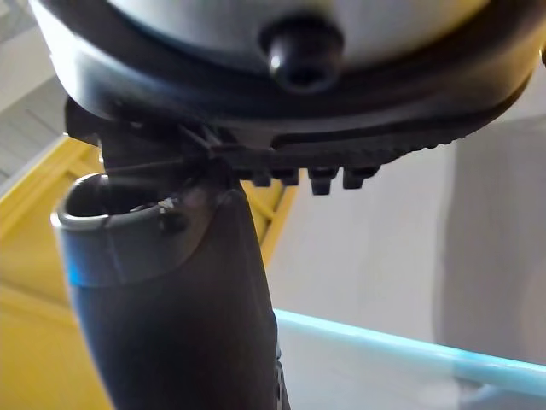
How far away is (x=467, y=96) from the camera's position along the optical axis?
0.210 feet

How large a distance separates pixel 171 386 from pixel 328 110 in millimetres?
81

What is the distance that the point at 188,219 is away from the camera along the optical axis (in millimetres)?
62

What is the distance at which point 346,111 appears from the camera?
6.3 cm

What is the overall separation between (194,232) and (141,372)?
1.68 inches

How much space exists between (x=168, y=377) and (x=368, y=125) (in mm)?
84

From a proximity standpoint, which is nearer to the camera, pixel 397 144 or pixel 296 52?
pixel 296 52

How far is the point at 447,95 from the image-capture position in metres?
0.063

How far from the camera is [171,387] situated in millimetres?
68

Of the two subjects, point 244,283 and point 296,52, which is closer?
point 296,52

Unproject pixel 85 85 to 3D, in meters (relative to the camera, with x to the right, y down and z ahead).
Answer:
(-0.046, -0.029, 0.061)

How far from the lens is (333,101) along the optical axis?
0.062 metres

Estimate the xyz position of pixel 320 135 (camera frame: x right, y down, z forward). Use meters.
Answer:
(0.012, -0.021, 0.071)

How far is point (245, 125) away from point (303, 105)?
0.015 metres

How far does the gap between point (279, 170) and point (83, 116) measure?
0.056 metres

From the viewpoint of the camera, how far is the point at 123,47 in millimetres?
54

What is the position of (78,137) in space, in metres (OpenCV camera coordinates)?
(-0.052, -0.019, 0.067)

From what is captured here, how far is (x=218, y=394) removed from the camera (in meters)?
0.070

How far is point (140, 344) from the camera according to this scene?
69 mm

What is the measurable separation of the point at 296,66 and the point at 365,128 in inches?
1.00
